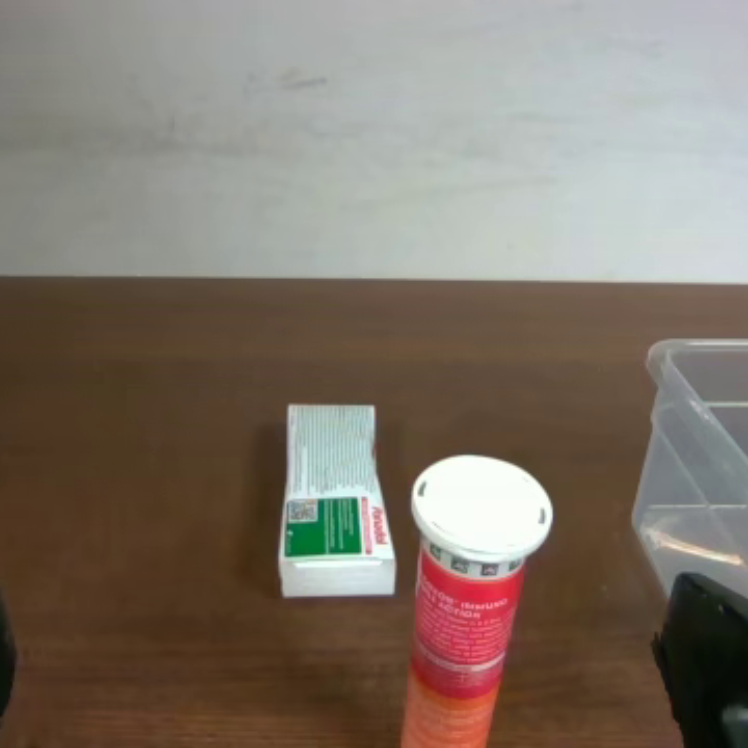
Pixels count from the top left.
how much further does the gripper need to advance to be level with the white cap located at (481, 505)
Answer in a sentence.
The white cap located at (481, 505) lies ahead of the gripper tips, along the gripper axis, by 6.1 cm.
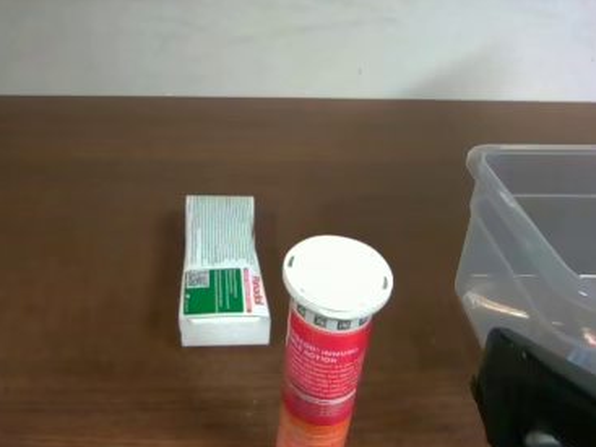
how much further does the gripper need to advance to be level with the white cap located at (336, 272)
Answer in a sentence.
The white cap located at (336, 272) lies ahead of the gripper tips, along the gripper axis, by 6.2 cm.
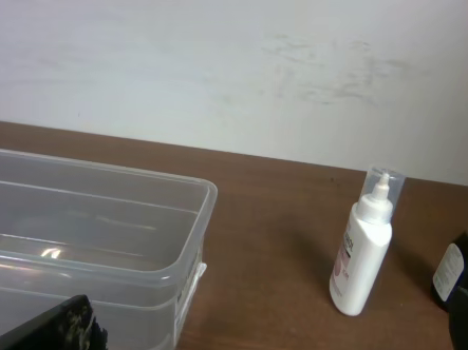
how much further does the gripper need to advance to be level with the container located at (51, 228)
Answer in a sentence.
The container located at (51, 228) lies ahead of the gripper tips, along the gripper axis, by 23.0 cm.
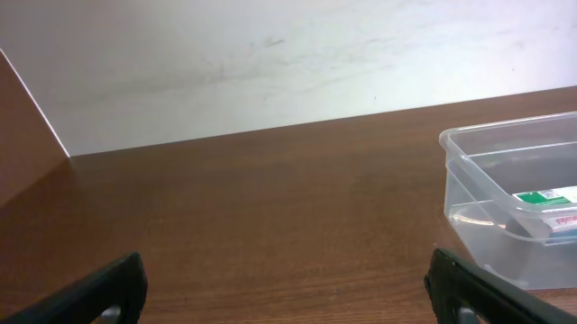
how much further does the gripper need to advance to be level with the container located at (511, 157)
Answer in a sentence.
The container located at (511, 157) lies ahead of the gripper tips, along the gripper axis, by 20.6 cm.
